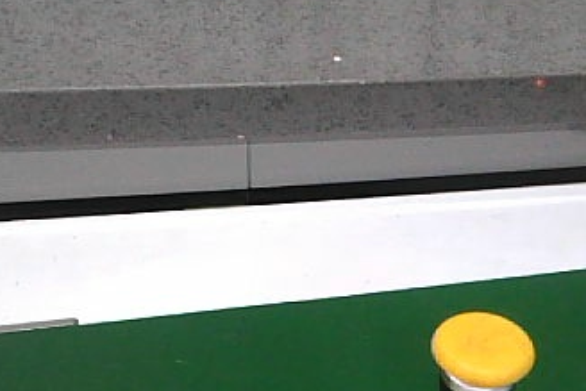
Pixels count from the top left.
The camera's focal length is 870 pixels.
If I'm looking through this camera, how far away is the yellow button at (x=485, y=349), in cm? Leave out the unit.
31.7

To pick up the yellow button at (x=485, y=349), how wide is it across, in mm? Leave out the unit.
36

